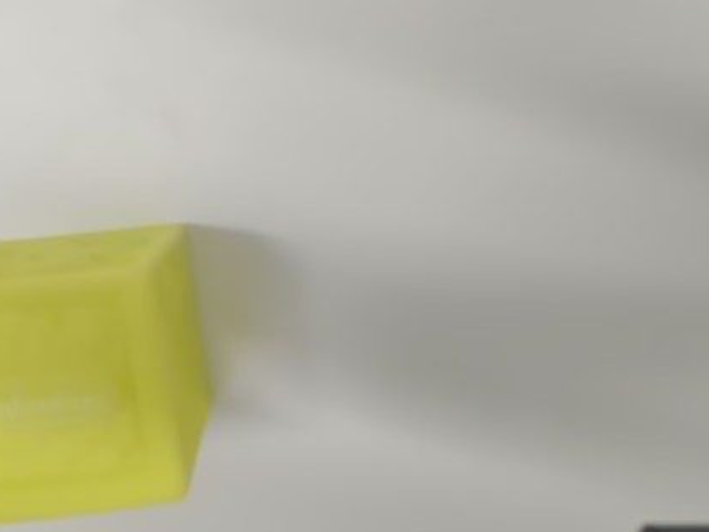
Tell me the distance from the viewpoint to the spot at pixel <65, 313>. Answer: 17.8 cm
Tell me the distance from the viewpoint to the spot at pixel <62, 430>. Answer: 18.2 cm
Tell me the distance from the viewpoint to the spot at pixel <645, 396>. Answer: 24.3 cm
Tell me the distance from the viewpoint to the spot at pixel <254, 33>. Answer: 21.6 cm
